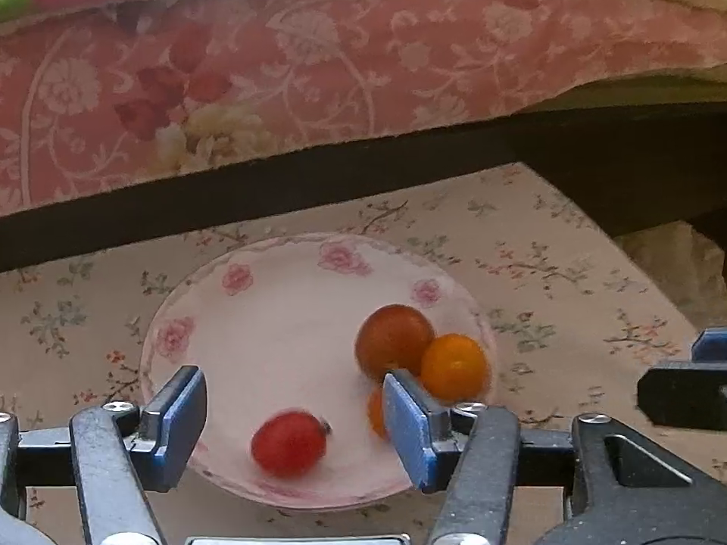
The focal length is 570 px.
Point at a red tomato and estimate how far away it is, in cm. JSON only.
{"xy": [289, 444], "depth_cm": 23.8}
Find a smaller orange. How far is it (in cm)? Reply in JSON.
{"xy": [453, 362], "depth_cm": 24.8}
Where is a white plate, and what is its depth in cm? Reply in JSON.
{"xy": [268, 318], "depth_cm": 33.0}
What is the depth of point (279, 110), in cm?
37.9
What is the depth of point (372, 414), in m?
0.262
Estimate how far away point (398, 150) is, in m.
0.418
